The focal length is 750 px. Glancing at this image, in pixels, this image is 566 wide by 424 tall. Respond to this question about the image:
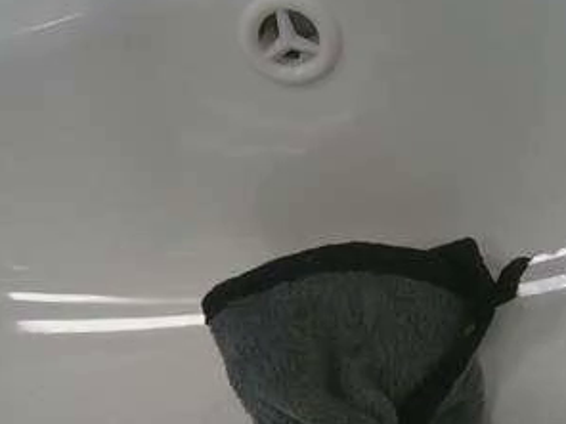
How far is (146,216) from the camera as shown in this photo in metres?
0.274

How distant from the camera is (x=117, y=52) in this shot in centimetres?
24.7

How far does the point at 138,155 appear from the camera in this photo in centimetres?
26.4

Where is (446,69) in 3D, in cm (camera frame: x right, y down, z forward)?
(4.8, -4.2, 22.0)

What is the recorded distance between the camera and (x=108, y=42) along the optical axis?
0.246 metres

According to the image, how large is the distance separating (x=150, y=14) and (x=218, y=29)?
22 mm

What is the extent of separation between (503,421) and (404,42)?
117mm

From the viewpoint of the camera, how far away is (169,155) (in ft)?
0.856

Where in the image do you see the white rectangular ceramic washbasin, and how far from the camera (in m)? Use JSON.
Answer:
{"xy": [27, 165], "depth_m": 0.277}

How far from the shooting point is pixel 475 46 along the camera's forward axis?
215 mm

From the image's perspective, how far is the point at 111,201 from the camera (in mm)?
275

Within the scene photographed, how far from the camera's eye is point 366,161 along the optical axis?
0.242m

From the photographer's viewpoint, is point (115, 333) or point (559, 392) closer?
point (559, 392)

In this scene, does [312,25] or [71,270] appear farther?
[71,270]

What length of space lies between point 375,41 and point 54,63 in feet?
0.347

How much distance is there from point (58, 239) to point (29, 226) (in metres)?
0.012

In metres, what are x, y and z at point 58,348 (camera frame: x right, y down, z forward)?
(-0.087, 0.053, 0.292)

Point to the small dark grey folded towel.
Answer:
[354, 346]

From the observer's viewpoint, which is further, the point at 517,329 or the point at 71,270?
the point at 71,270
